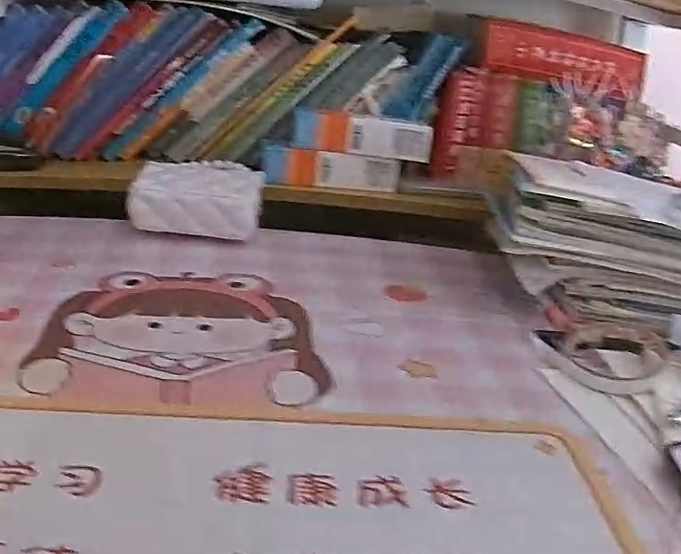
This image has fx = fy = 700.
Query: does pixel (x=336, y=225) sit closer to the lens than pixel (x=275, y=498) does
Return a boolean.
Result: false
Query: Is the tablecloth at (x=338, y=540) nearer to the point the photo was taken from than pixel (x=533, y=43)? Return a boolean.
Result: true
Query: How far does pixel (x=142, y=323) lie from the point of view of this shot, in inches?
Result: 20.1
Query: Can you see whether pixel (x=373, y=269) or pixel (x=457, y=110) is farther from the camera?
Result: pixel (x=457, y=110)
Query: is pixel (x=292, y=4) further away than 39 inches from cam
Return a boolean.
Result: false
